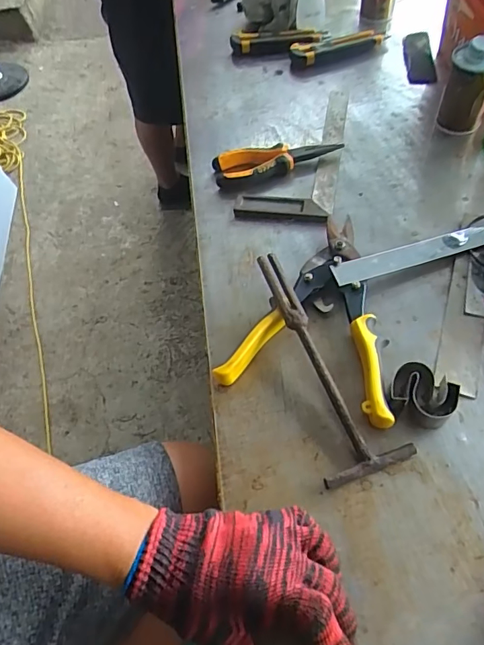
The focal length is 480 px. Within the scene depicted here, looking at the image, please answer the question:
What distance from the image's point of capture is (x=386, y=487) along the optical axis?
387 mm

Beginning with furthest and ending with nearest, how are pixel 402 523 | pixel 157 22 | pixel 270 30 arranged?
pixel 157 22 > pixel 270 30 > pixel 402 523

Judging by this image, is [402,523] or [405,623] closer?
[405,623]

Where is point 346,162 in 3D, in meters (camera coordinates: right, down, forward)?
(0.130, -0.199, 0.598)

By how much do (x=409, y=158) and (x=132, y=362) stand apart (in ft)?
3.163

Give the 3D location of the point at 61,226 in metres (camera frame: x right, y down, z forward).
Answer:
(-0.629, -0.336, 1.673)

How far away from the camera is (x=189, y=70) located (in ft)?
2.702

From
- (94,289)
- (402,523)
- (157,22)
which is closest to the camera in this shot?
(402,523)

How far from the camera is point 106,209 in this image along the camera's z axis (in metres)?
1.680

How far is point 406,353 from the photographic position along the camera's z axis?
1.465 feet

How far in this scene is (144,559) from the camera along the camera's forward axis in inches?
12.71

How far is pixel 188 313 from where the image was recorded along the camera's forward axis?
1.413 m

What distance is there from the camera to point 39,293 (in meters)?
1.520

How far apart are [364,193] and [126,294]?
3.440 feet

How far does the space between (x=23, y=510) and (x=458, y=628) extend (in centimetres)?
30.2

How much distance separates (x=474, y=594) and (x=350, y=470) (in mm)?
117

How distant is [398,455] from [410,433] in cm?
2.8

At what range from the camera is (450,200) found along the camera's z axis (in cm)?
55.2

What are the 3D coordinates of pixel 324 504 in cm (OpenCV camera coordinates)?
(6.6, 14.6, 38.5)

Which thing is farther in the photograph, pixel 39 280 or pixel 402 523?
pixel 39 280

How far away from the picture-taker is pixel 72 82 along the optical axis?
2.283 metres

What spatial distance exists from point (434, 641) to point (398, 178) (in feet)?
1.531

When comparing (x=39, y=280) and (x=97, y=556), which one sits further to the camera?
(x=39, y=280)
